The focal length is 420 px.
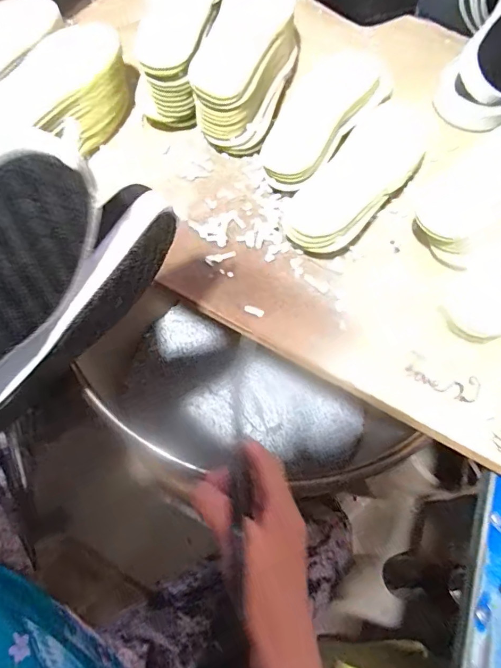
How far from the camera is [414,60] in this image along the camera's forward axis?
0.595 meters

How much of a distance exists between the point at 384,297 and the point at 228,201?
0.694 ft

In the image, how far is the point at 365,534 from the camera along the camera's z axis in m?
0.932

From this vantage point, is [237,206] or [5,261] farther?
[237,206]

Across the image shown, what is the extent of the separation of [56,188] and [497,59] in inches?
22.12

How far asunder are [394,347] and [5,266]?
353mm

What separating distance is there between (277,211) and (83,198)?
0.989 feet

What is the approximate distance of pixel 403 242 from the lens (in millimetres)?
491

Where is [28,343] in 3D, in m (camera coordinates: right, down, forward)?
(-0.148, 0.006, 0.276)

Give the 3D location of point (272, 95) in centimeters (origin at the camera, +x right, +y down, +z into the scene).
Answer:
(2.7, -30.2, 54.0)

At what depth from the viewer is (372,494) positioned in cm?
97.4

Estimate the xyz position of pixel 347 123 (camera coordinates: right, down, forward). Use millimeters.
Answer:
(116, -253, 517)

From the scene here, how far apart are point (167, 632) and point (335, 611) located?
607 millimetres

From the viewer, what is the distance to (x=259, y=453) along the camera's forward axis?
307mm

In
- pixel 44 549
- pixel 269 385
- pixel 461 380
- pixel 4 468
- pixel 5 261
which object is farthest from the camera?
pixel 269 385

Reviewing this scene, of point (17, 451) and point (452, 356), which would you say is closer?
point (452, 356)

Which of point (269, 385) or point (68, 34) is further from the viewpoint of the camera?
point (269, 385)

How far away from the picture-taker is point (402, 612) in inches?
34.90

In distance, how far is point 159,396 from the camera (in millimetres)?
854

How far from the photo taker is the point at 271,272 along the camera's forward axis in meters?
0.465

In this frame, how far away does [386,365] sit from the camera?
425 millimetres

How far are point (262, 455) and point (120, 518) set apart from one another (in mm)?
746

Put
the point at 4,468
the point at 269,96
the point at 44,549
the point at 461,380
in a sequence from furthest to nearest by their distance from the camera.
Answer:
the point at 44,549 > the point at 269,96 > the point at 4,468 > the point at 461,380
